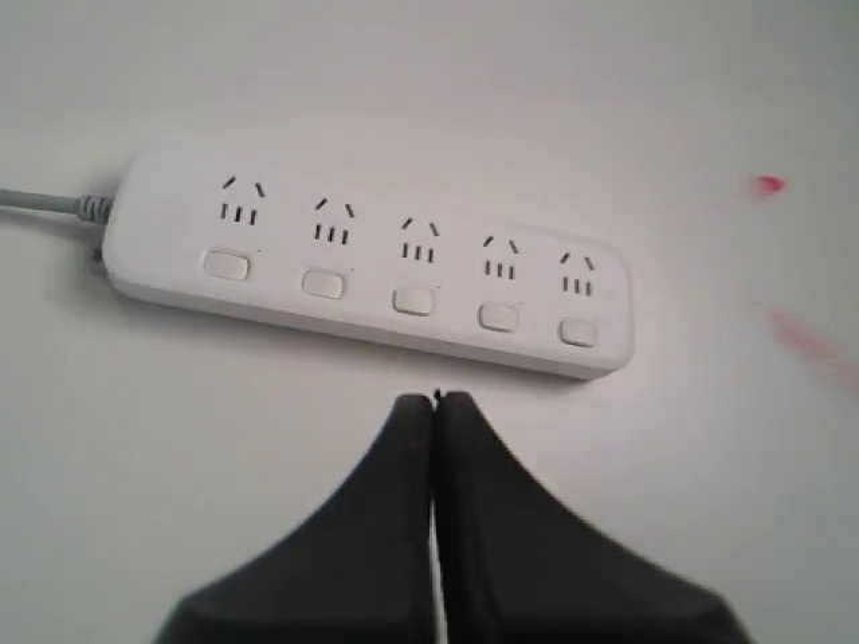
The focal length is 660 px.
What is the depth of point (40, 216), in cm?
29.1
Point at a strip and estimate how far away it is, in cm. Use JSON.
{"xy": [368, 260], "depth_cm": 29.5}
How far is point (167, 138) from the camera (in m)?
0.291
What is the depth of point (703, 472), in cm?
33.3
